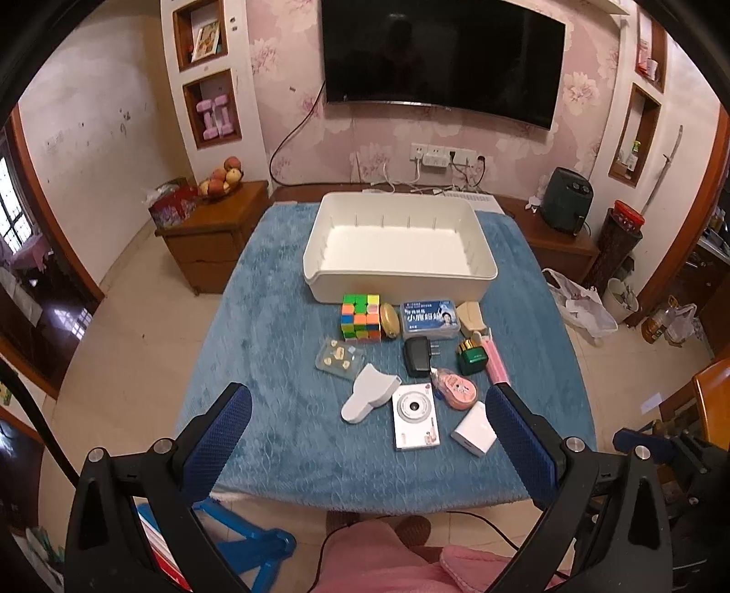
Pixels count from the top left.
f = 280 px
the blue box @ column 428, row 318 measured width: 85mm.
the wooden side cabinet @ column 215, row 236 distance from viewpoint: 1057mm.
